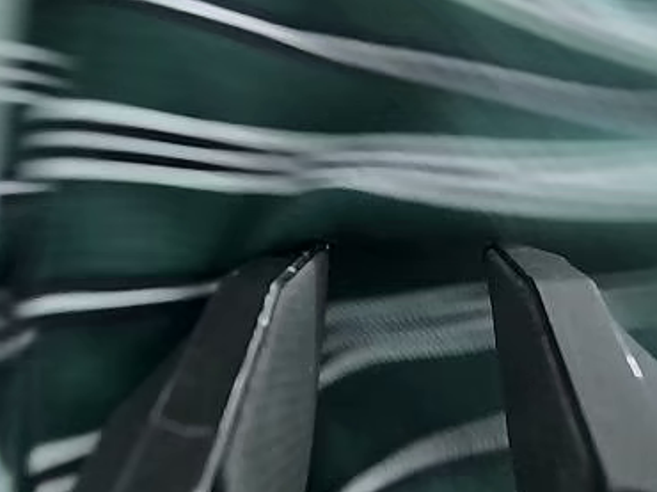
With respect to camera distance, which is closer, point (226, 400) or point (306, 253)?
point (226, 400)

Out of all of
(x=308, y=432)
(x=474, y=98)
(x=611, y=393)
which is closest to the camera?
(x=611, y=393)

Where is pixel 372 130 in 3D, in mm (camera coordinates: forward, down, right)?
(97, -21, 8)

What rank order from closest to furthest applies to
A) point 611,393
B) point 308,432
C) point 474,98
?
point 611,393
point 308,432
point 474,98

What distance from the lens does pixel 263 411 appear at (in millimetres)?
63

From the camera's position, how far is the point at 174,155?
8.8 cm

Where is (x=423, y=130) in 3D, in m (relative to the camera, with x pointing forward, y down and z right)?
(0.100, -0.022, 0.018)

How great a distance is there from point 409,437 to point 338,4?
0.251 feet

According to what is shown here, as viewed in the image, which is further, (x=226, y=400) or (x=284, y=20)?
(x=284, y=20)

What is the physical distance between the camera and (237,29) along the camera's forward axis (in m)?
0.091

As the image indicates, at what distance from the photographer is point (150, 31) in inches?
3.47

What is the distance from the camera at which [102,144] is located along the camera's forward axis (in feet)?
0.287

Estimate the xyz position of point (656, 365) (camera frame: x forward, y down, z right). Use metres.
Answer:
(0.058, 0.014, 0.037)

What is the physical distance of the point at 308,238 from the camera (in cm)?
9.1

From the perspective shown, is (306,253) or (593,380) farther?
(306,253)

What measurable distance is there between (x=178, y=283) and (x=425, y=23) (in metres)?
0.064

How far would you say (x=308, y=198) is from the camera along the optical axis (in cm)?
9.1

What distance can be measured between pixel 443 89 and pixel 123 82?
0.181ft

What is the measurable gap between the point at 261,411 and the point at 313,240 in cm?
3.5

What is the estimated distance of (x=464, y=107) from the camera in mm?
102

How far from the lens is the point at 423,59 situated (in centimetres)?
10.0

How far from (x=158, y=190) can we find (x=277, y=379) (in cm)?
3.7

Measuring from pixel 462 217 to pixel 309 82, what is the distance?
37 millimetres
